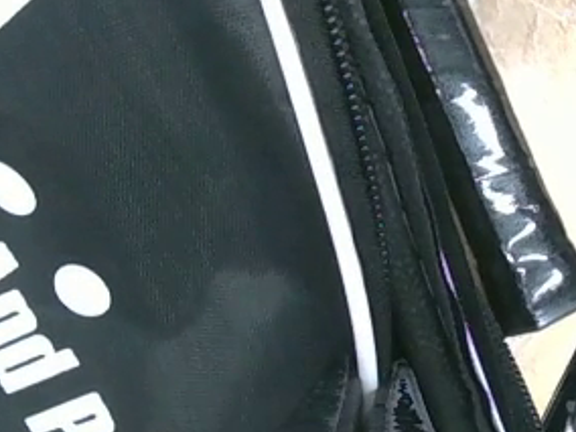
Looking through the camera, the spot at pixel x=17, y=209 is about 180 mm away.
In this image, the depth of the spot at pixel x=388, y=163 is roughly 153 mm.
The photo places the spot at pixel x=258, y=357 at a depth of 167 mm.
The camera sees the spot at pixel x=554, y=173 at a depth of 215 mm.
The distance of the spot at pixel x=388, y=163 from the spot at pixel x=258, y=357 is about 50 mm.
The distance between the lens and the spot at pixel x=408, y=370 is 134 mm.
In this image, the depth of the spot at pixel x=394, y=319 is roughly 140 mm.
